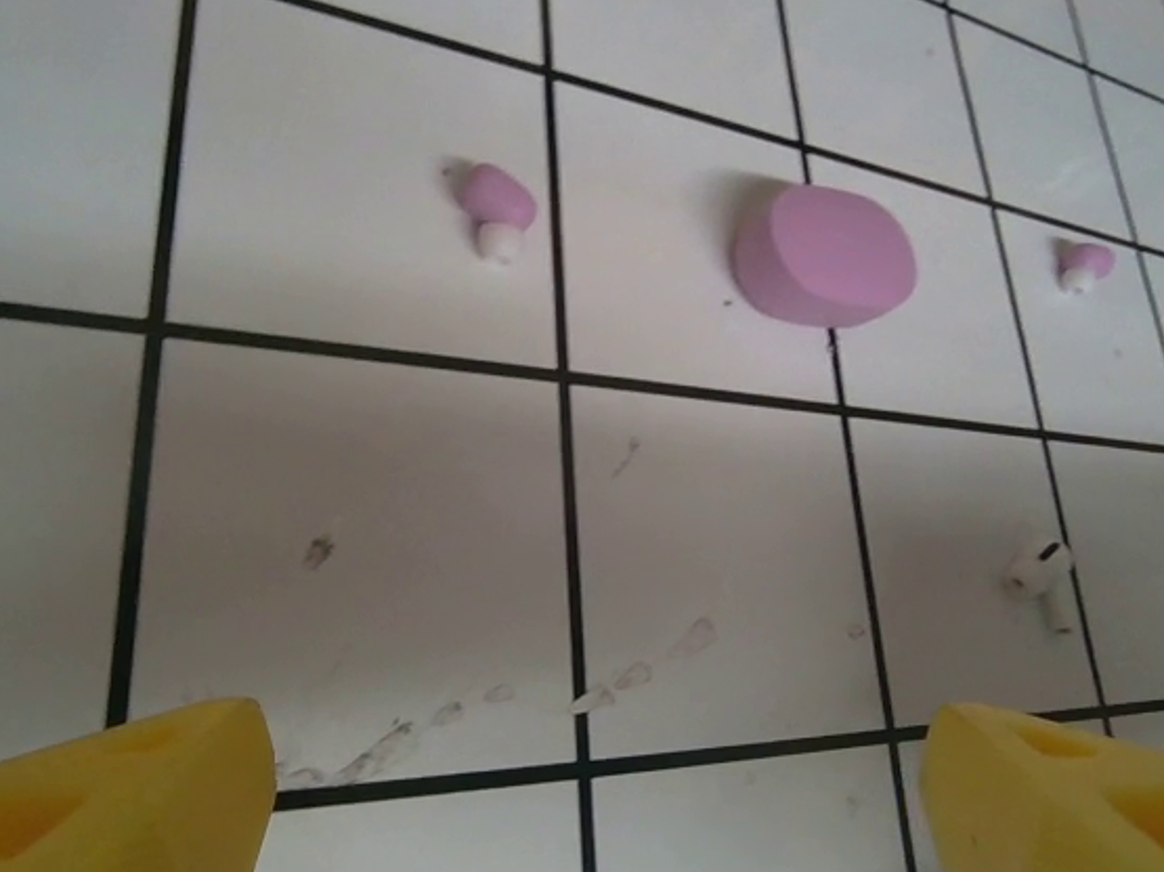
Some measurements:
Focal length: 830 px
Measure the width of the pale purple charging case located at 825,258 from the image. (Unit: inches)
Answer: About 1.7 inches.
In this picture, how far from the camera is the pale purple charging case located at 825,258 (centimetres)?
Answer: About 25.0 centimetres.
